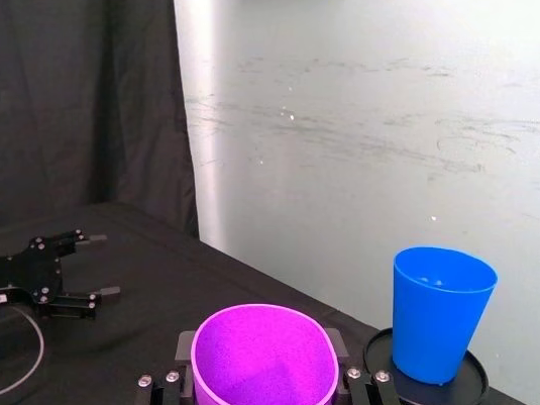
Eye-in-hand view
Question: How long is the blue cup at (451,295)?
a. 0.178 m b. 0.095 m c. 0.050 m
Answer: b

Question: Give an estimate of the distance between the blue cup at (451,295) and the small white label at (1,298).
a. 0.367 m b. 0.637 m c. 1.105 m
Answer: a

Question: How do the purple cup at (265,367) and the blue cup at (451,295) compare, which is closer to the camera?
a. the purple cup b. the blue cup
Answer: a

